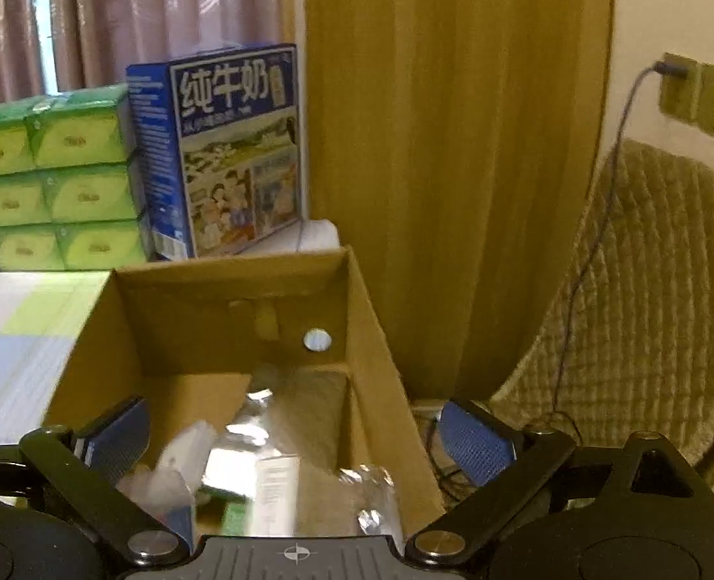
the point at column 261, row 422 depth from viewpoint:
33.1 cm.
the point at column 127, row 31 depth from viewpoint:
121.5 cm.
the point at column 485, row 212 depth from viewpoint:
79.1 cm.
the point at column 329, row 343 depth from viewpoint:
46.7 cm.
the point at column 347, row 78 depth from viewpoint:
64.7 cm.
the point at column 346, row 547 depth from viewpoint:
5.8 cm.
